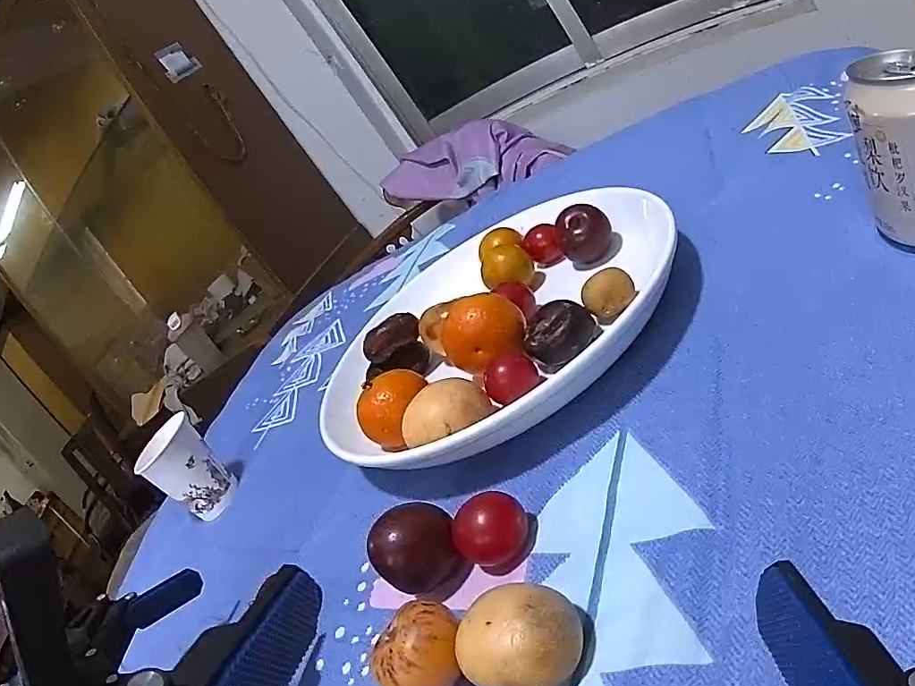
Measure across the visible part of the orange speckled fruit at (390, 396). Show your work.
Real size ≈ 4.3 cm
Edge pixels: (375, 441), (400, 368)
Apparent size = √((400 - 375)² + (441 - 368)²) = 77 px
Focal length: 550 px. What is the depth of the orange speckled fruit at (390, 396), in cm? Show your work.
Depth = focal length · real size / apparent size = 550 · 4.3 / 77 = 30.7 cm
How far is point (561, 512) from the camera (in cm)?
23.1
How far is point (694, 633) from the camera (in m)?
0.163
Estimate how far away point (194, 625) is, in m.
0.323
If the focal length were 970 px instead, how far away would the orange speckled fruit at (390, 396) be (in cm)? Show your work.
Depth = focal length · real size / apparent size = 970 · 4.3 / 77 = 54.2 cm
